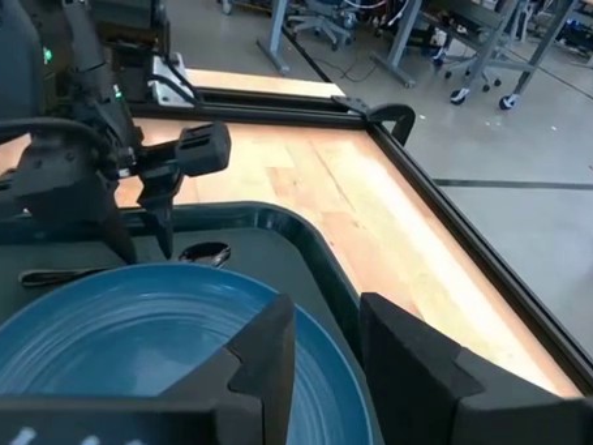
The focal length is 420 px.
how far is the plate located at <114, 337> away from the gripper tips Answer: 23.3 centimetres.
